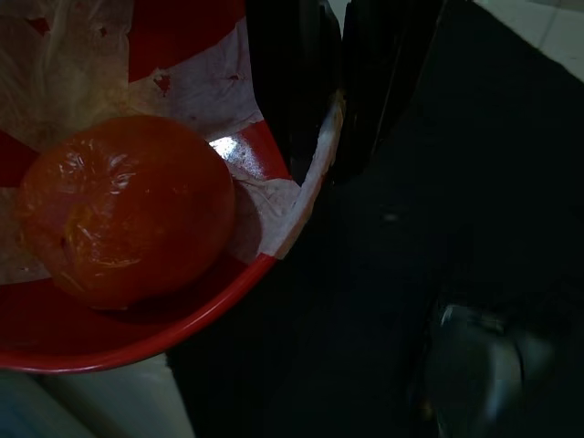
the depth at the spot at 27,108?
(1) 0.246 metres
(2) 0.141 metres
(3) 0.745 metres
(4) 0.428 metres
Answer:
2
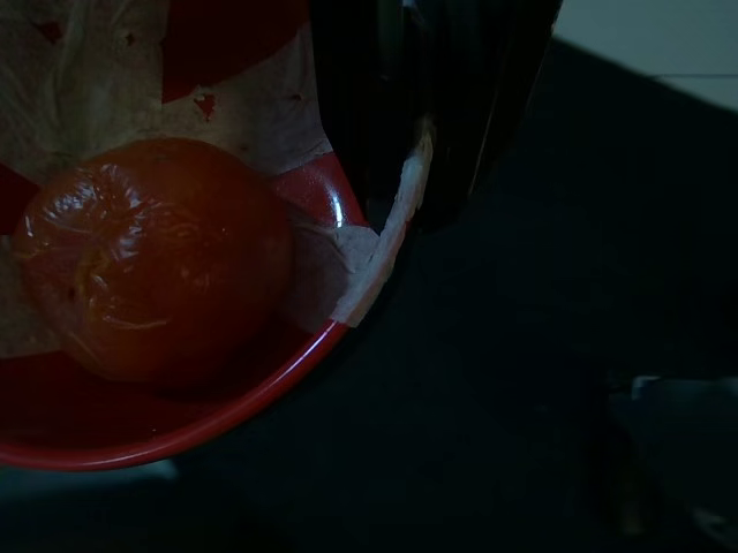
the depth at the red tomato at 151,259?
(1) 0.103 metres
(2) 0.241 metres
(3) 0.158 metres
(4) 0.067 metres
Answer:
1
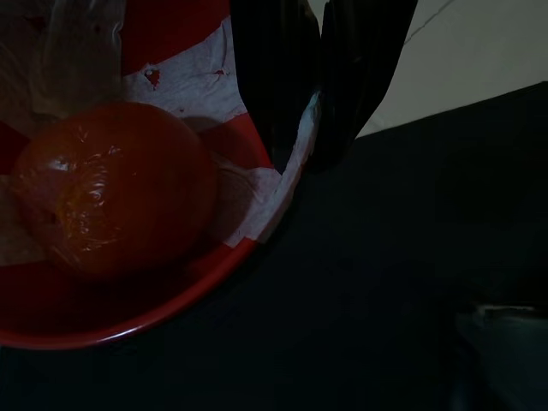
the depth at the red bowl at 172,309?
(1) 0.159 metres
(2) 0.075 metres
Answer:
2
